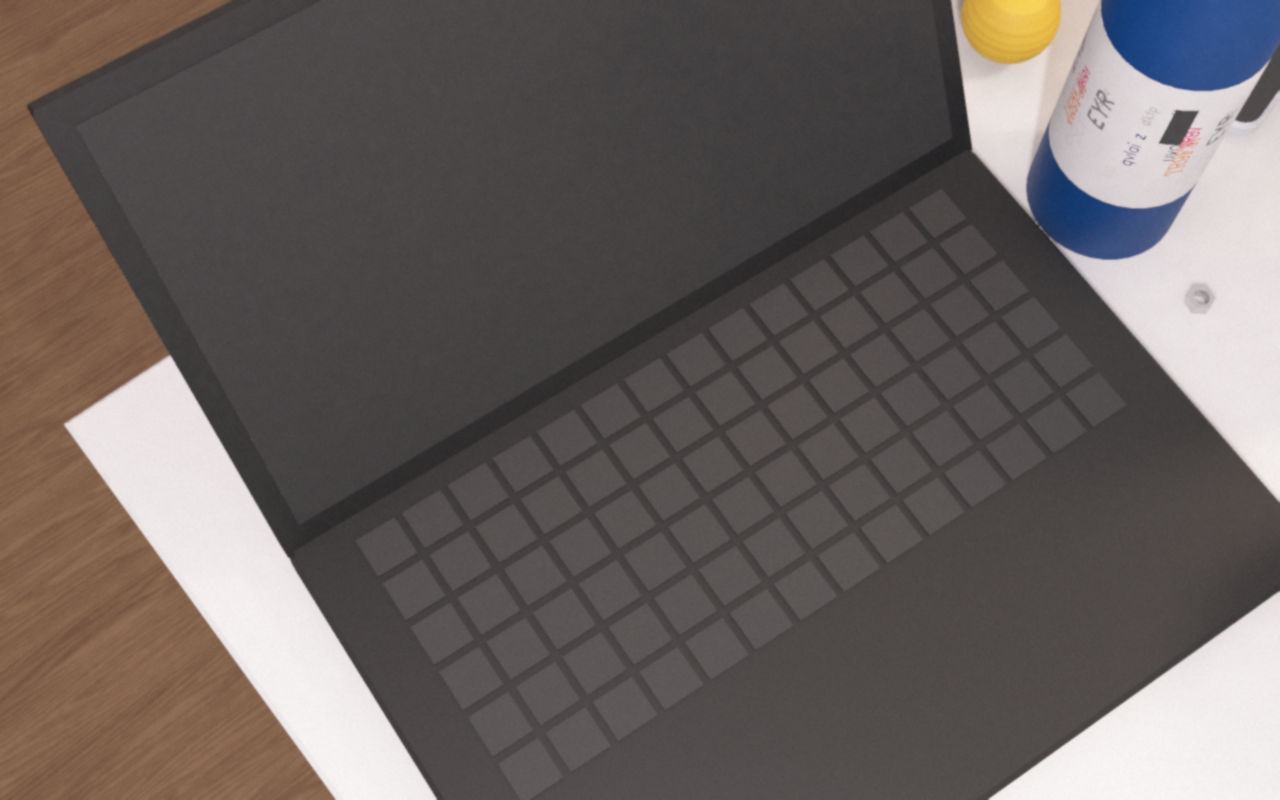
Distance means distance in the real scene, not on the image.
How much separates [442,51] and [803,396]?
0.19 metres

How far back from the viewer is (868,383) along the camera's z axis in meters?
0.64

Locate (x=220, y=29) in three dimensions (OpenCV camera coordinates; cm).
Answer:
(-12.2, -10.7, 49.7)

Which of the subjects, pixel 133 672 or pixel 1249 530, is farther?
pixel 133 672

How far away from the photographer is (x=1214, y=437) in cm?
62.9

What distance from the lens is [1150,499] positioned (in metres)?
0.62

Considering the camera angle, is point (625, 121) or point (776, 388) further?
point (776, 388)

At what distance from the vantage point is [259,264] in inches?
21.31

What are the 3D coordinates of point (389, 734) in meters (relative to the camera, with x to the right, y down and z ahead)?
(-0.086, 0.115, 0.592)

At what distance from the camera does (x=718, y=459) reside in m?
0.62

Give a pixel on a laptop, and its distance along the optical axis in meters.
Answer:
(664,389), 0.633 meters

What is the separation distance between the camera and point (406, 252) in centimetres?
56.7

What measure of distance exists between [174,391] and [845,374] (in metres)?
0.25

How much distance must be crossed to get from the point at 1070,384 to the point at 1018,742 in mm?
138

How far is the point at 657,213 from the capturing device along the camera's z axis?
2.013 feet

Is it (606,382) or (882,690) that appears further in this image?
(606,382)

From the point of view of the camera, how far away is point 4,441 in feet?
4.50
